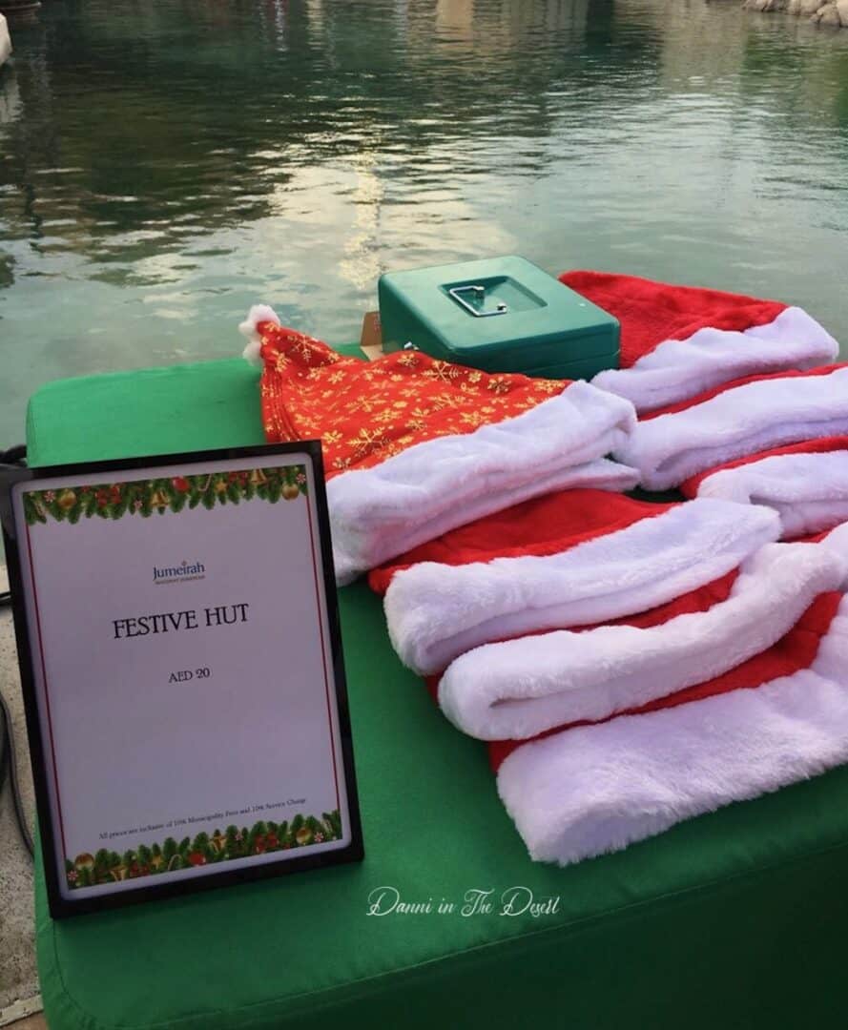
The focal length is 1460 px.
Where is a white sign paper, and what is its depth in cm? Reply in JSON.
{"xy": [181, 670], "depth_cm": 91.3}
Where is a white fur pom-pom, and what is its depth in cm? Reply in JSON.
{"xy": [253, 331], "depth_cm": 161.4}
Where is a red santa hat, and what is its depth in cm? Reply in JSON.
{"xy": [567, 574], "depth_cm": 108.2}
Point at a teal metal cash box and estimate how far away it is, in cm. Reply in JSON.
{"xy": [498, 319], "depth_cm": 150.7}
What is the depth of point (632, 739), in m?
0.99
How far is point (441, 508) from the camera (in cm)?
117.1
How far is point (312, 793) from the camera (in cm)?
93.5
